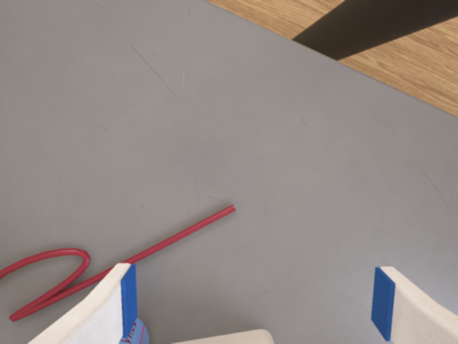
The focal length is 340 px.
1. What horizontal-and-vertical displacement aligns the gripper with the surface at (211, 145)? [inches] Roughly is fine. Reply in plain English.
To face the surface at (211, 145) head-on, the hand should translate 1 inch to the left and 2 inches up.
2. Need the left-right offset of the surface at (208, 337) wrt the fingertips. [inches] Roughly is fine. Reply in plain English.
The side offset from the fingertips to the surface at (208, 337) works out to 1 inch to the left.
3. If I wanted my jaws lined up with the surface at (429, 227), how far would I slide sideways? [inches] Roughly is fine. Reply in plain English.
The left/right displacement of the surface at (429, 227) relative to the tool tip is 6 inches to the right.
